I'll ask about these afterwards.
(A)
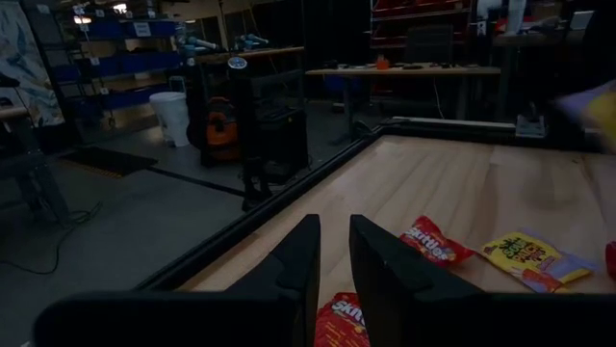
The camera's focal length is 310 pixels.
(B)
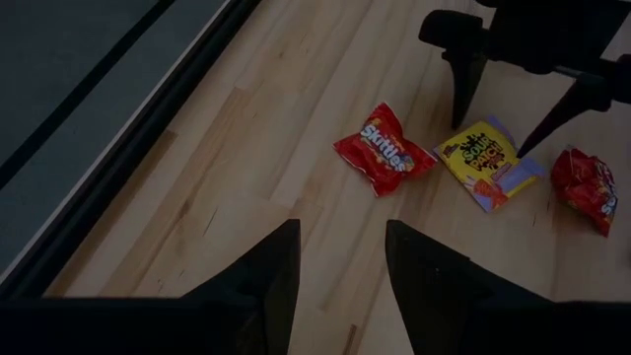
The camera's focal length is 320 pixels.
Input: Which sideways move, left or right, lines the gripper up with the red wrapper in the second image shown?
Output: right
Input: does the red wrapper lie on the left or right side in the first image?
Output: right
